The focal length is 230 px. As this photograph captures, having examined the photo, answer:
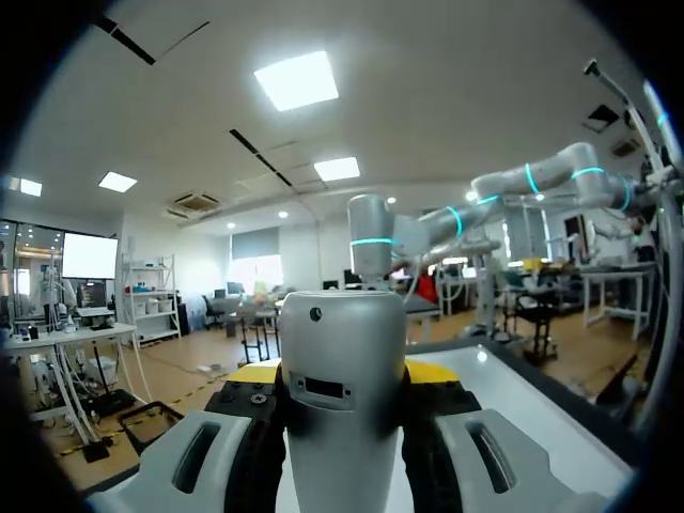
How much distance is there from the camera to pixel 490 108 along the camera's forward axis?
167.8cm

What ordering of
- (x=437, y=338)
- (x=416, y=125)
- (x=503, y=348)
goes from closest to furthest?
(x=503, y=348), (x=416, y=125), (x=437, y=338)

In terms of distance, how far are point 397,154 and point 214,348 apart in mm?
4155

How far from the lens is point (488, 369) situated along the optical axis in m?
0.415

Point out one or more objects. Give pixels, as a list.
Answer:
- probe [342,397]

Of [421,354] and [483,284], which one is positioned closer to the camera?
[421,354]

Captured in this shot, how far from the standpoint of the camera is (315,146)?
2.565 meters

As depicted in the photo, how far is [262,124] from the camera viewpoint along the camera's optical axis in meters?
1.933

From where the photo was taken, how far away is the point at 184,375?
1.930m

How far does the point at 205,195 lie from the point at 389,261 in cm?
396.6

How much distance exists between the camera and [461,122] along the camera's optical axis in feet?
6.667

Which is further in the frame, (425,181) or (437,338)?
(425,181)

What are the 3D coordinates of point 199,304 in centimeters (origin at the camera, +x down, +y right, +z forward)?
(99.4, -371.4, 475.8)

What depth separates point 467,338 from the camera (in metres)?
0.669

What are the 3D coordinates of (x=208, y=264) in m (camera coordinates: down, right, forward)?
(0.000, -3.684, 5.239)

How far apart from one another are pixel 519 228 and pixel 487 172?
6.487ft

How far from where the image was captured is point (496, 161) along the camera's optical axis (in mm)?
2843

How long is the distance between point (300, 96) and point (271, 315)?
201.8 cm
